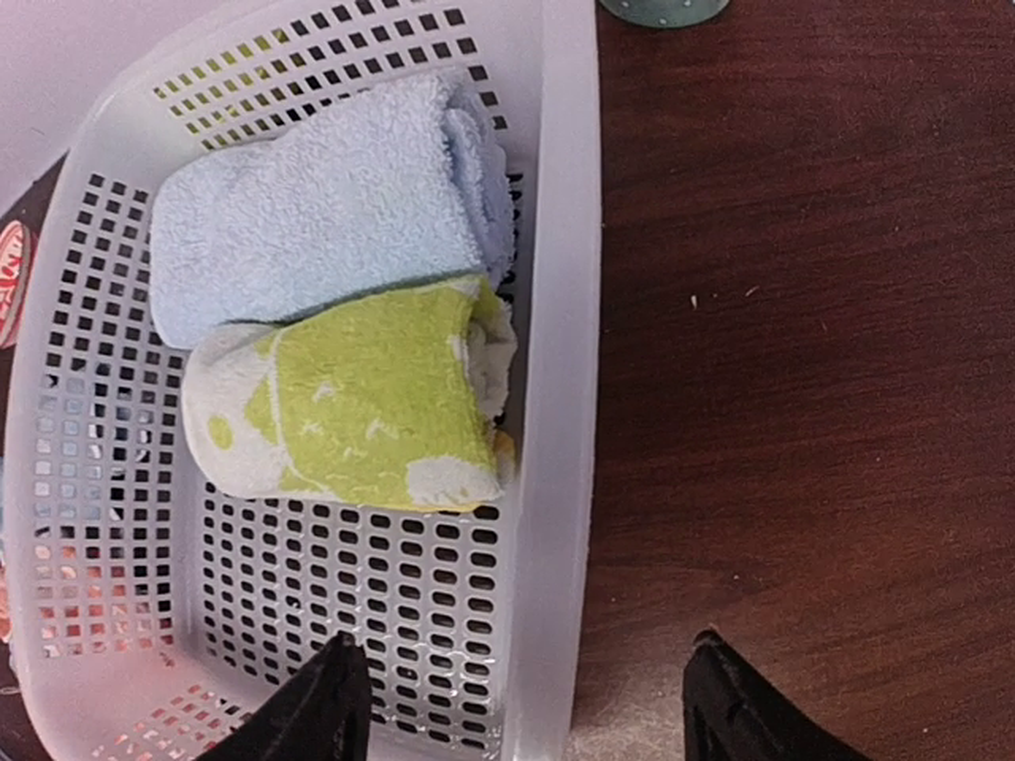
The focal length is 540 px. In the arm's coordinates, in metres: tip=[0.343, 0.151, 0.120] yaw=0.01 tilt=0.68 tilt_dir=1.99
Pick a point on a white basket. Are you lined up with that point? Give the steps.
White basket: pixel (170, 598)
Where the gripper would land if lowered straight down: (610, 573)
Gap right in the image ≈ -0.223 m
Gap up in the image ≈ -0.033 m
Image right, in the arm's axes = (cos(yaw), sin(yaw)) = (cos(0.01), sin(0.01)) = (1.000, 0.010)
Image up, in the arm's axes = (-sin(yaw), cos(yaw)) = (-0.010, 1.000)
Move = gap right · image right + gap up · image up = -0.223 · (1.000, 0.010) + (-0.033) · (-0.010, 1.000) = (-0.223, -0.035) m
Goal = tip + move = (0.343, 0.151) + (-0.223, -0.035) = (0.120, 0.116) m
Length of the move = √((-0.223)² + (-0.035)²) = 0.226 m
Lined up (within 0.02 m)? 0.226 ≥ 0.02, so no
